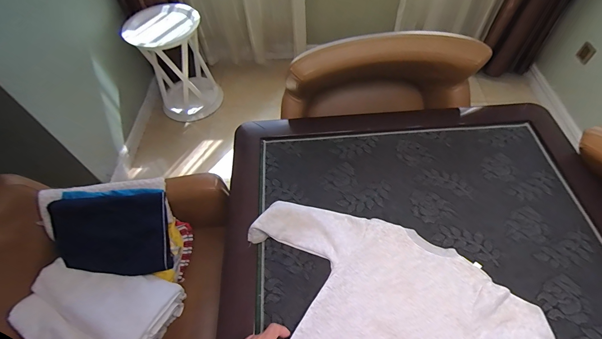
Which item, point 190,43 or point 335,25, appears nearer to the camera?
point 190,43

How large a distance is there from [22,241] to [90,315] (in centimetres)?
24.5

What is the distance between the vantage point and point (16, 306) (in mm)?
760

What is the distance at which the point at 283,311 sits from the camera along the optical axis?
66.9 centimetres

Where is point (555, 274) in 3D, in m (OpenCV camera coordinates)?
(0.556, 0.229, 0.681)

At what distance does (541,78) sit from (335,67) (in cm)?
183.6

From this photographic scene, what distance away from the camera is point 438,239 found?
0.729 meters

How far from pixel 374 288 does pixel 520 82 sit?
2210 millimetres

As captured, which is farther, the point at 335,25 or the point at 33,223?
the point at 335,25

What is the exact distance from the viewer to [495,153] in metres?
0.872

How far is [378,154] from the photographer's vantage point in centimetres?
88.3

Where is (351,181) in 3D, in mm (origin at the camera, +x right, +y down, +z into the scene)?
(135, 32, 835)

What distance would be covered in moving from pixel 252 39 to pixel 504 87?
1.808 meters

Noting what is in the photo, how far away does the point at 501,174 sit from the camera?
83.3 centimetres

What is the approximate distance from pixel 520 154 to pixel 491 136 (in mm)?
88

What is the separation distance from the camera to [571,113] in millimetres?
1801

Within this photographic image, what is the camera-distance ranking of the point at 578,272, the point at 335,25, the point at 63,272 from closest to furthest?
the point at 578,272
the point at 63,272
the point at 335,25

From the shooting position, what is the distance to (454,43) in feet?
2.742

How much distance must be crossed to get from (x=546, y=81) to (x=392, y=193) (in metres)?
1.858

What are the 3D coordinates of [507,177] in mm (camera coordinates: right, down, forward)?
(549, 21, 829)

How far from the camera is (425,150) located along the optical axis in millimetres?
884

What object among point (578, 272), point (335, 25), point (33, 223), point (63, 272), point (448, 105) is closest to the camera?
point (578, 272)

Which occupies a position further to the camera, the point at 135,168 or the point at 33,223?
the point at 135,168
